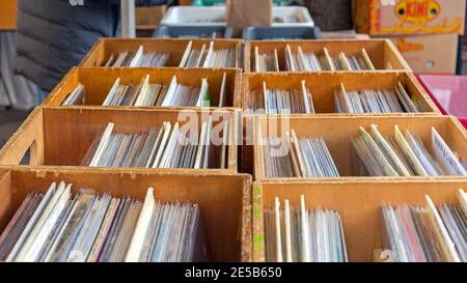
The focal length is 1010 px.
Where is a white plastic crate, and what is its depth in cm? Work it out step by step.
Pixel: (220, 17)
Edge pixels: (164, 17), (310, 17)
Size in the image = 310 − 164 = 146 px
True size ≈ 58.4 cm
Distance = focal length × true size ÷ size in the image = 1010 × 58.4 ÷ 146 = 404.0 cm
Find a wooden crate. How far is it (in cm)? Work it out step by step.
Pixel: (333, 84)
Edge pixels: (242, 84), (424, 90)
Size in the image = √((424 − 242)² + (90 − 84)²) = 182 px
True size ≈ 47.6 cm
Distance = focal length × true size ÷ size in the image = 1010 × 47.6 ÷ 182 = 264.2 cm
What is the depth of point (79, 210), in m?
2.04
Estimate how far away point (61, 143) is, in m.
2.41
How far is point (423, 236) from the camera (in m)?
1.98
